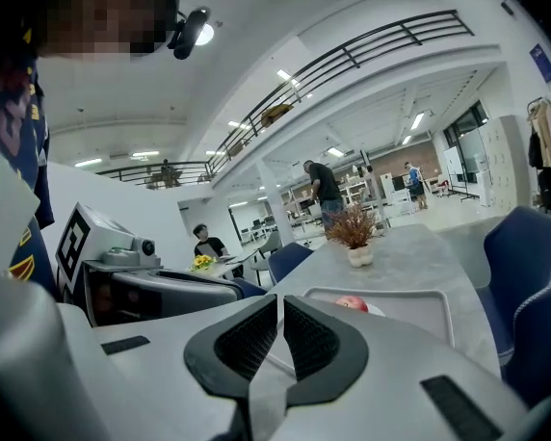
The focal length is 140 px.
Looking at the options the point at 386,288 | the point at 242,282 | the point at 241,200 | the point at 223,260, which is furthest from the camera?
the point at 241,200

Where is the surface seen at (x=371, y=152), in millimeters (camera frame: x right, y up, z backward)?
(3758, 2720, -4827)

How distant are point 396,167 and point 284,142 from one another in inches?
185.34

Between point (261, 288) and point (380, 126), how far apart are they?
4.755 meters

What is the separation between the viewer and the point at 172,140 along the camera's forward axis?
4743mm

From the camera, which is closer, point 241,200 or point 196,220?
point 196,220

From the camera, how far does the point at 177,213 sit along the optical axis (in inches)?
97.64

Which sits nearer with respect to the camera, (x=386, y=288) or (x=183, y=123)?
(x=386, y=288)

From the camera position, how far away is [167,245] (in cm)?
210.3

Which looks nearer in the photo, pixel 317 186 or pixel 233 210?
pixel 317 186

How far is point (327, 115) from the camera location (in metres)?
2.009

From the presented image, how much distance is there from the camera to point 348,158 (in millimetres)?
2196

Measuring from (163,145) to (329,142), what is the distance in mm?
6243

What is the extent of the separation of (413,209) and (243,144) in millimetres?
5279

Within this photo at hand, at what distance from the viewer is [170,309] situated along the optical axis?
8.4 cm

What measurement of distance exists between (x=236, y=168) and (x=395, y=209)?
4.975 metres

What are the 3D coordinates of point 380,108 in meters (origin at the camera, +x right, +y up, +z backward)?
(2.156, 2.380, -2.201)

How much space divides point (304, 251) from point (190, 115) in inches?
229.33

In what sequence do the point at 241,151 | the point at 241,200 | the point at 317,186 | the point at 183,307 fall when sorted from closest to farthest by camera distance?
the point at 183,307 < the point at 317,186 < the point at 241,151 < the point at 241,200

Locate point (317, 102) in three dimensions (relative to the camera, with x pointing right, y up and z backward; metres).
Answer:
(0.663, 1.931, -1.954)

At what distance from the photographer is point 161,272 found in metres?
0.125

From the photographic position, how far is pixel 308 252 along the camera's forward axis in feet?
3.000

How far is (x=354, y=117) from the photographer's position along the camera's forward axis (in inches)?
101.09
